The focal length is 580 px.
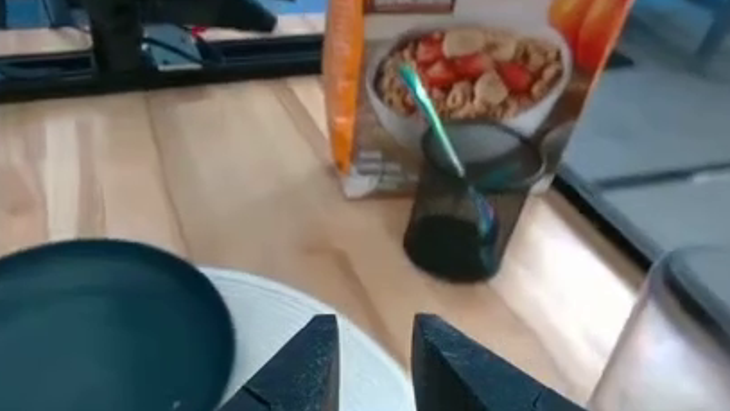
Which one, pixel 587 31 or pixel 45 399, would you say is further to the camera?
pixel 587 31

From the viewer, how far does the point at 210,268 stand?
0.433 meters

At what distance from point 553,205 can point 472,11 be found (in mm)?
205

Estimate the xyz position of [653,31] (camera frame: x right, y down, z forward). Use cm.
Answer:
(160.5, -96.3, 338.8)

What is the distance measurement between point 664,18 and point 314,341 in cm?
402.5

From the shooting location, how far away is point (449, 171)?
1.318 ft

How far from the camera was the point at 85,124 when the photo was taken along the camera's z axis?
570mm

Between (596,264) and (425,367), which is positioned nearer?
(425,367)

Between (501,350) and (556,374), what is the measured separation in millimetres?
40

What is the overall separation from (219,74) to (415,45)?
0.955 ft

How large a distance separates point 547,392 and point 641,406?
0.234 m

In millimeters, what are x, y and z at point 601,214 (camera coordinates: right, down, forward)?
(210, 9, 528)

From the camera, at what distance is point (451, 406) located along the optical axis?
0.086m

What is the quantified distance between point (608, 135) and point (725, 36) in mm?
1164

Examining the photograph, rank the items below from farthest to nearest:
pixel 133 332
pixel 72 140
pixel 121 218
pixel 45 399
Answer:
pixel 72 140 > pixel 121 218 > pixel 133 332 > pixel 45 399

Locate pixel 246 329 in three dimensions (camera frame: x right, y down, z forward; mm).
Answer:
(-81, 85, 390)

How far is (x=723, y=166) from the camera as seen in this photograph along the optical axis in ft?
7.574

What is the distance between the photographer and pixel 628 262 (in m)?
0.500

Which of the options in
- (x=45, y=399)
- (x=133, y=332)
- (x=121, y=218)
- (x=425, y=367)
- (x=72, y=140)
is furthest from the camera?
(x=72, y=140)

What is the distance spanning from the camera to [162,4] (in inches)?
14.04

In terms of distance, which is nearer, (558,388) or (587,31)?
(558,388)

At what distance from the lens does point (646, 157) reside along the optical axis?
230.5 centimetres

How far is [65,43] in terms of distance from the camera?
2.255 feet
